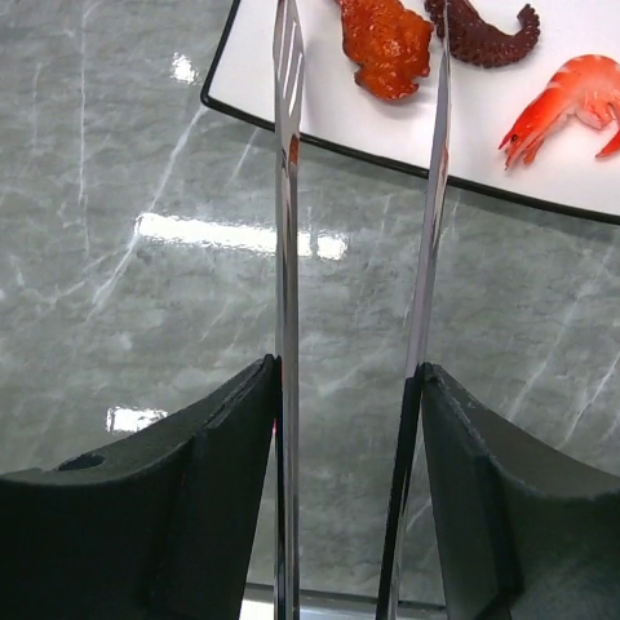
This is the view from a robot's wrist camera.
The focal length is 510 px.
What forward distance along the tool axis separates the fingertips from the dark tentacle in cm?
16.2
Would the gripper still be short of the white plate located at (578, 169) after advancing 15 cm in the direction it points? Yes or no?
No
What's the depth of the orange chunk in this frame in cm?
21.2
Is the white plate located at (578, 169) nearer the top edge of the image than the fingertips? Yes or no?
Yes
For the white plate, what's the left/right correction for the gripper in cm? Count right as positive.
+9.9
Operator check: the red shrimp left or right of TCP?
right
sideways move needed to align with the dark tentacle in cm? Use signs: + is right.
+5.5
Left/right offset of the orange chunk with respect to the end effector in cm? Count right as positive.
+1.3
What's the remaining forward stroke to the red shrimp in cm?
13.6
